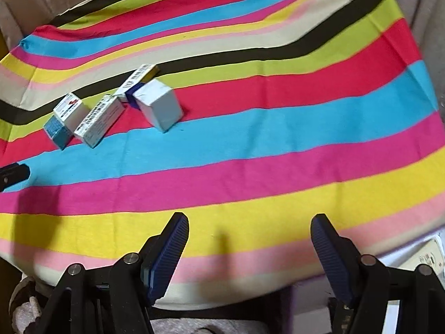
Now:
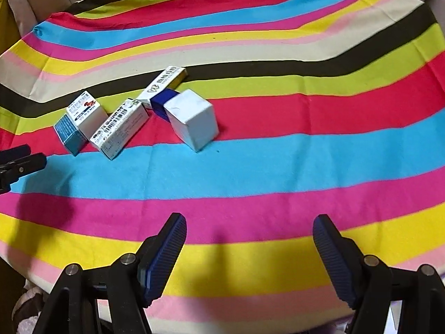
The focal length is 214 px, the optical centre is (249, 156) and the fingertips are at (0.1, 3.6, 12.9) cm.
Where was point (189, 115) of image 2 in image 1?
[153, 99]
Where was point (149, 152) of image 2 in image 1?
[124, 138]
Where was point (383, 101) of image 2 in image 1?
[341, 74]
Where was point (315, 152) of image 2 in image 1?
[271, 123]
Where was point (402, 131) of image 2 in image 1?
[361, 99]
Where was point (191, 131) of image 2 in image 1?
[157, 114]
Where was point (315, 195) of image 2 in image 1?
[270, 160]
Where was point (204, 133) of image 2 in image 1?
[169, 115]
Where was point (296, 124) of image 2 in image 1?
[253, 100]
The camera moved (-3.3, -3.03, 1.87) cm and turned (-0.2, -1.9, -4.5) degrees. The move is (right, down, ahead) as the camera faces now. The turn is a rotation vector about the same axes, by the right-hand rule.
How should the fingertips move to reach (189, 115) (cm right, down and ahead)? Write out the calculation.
In image 1: (153, 99)
Lens distortion: too large to triangulate
Depth ~ 18.0 cm
Right of the camera ~ -5.3 cm
Down from the camera ~ -3.6 cm
From the fingertips = (right, down, depth) - fingertips = (-5.3, -3.6, 18.0) - (0.1, 3.6, 12.9) = (-5.4, -7.2, 5.1) cm
Would the fingertips close on that exact spot? no
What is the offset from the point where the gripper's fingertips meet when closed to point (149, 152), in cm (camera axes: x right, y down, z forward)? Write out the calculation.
In image 1: (124, 138)
Lens distortion: too large to triangulate
Depth ~ 21.1 cm
Right of the camera ~ -10.7 cm
Down from the camera ~ -0.4 cm
From the fingertips = (right, down, depth) - fingertips = (-10.7, -0.4, 21.1) - (0.1, 3.6, 12.9) = (-10.8, -4.0, 8.2) cm
Would the fingertips close on that exact spot? no
